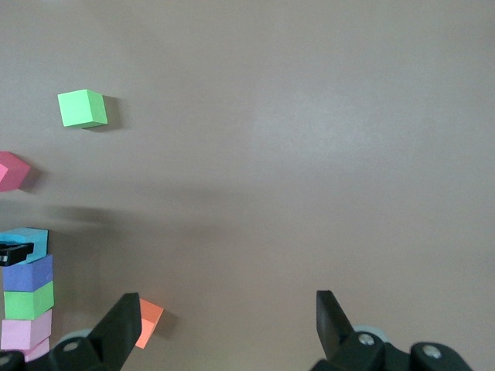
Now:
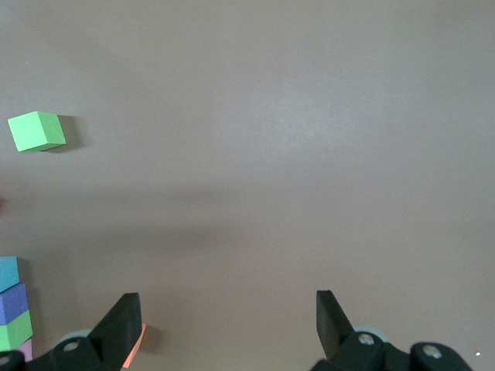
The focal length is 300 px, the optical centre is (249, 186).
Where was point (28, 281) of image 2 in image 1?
[55, 253]
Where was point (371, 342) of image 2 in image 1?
on the gripper
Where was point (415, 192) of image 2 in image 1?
[446, 208]
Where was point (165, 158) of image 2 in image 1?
[202, 148]
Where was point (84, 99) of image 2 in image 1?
[130, 82]
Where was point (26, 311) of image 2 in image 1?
[50, 281]
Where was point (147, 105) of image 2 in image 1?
[190, 94]
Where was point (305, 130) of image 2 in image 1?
[343, 135]
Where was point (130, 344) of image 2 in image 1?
on the gripper
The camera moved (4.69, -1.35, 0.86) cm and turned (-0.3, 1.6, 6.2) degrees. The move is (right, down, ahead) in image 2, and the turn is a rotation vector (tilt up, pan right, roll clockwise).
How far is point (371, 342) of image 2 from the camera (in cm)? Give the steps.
In image 1: it moves with the camera, so can't triangulate
Depth by eye ≈ 10.1 cm
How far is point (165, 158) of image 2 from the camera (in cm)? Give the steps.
In image 1: (202, 148)
Lens distortion: small
Corrected for the turn = (202, 148) rotated by (0.3, -1.6, -6.2) degrees = (189, 152)
Shift in x = 189 − 165 = 24 px
Pixels from centre = 189 − 249 = -60 px
Depth = (focal length × move right − pixels from centre × move ahead) / shift = (300 × 4.69 − (-60) × 0.86) / 24 = (1407 − (-51.6)) / 24 = 1458.6 / 24 = 60.8 cm
